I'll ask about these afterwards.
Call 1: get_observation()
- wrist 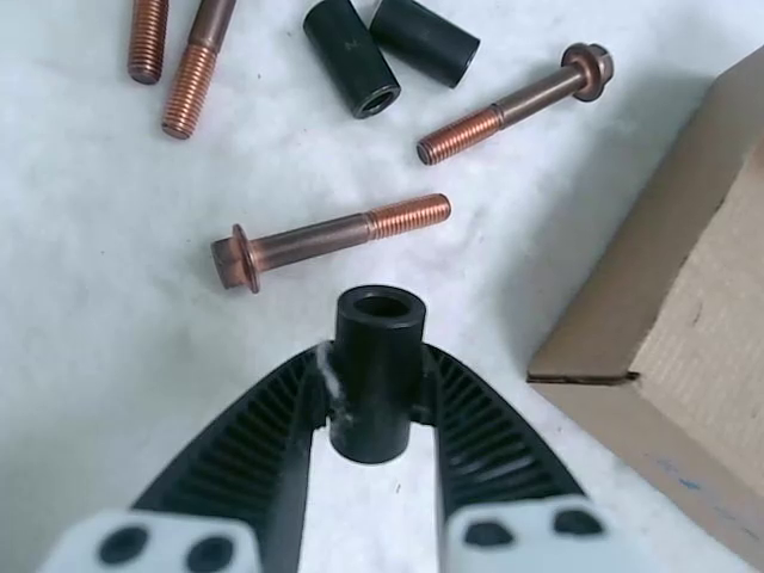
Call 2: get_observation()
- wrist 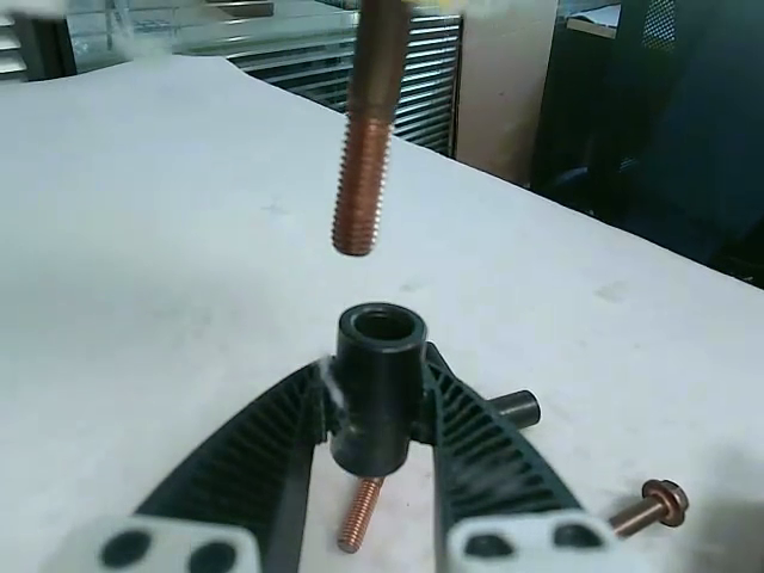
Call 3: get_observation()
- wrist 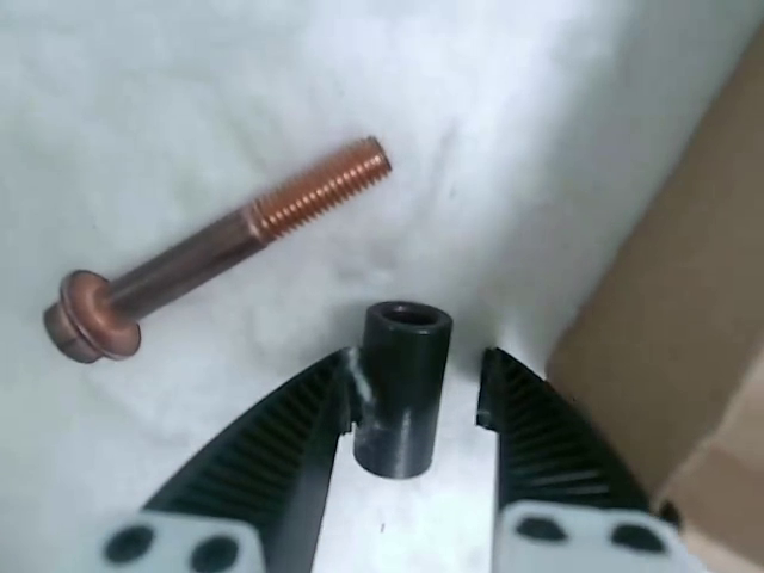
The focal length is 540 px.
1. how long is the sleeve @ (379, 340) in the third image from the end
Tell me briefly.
Somewhere around 4.1 cm.
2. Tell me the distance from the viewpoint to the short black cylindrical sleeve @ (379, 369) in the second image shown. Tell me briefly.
Depth: 11.2 cm.
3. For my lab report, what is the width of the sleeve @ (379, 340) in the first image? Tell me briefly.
I'd estimate 2.3 cm.
